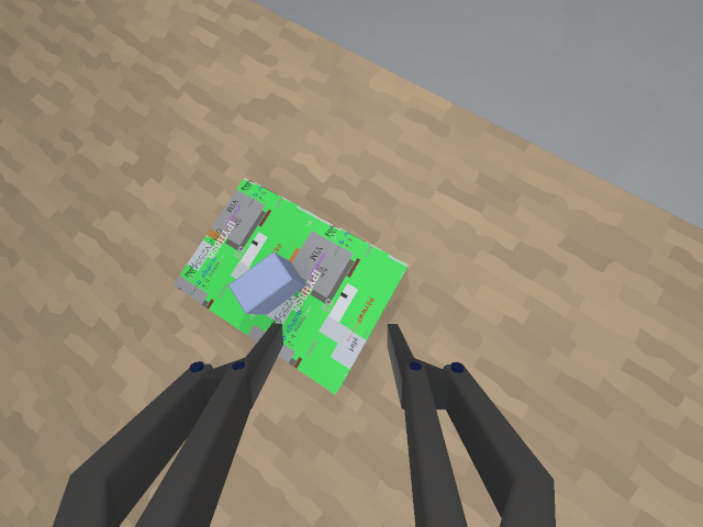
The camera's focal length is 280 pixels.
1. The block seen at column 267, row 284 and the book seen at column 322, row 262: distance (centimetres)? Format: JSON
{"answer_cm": 6.9}
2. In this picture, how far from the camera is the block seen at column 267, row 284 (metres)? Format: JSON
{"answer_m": 0.257}
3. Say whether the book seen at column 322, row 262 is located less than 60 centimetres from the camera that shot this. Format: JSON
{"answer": true}
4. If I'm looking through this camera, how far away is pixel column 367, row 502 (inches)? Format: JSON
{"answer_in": 11.1}
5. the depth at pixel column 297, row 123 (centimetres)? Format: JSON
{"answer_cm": 37.6}
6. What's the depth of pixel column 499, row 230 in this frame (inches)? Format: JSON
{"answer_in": 12.5}
